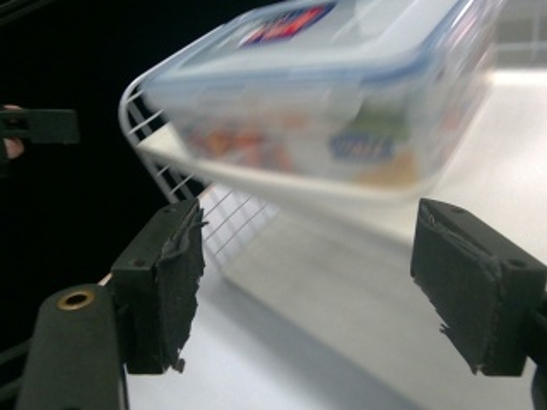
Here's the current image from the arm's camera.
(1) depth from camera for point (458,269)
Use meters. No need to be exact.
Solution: 0.08 m
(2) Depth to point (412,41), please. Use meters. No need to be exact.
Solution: 0.14 m
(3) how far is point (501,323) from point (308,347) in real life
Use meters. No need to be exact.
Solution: 0.31 m
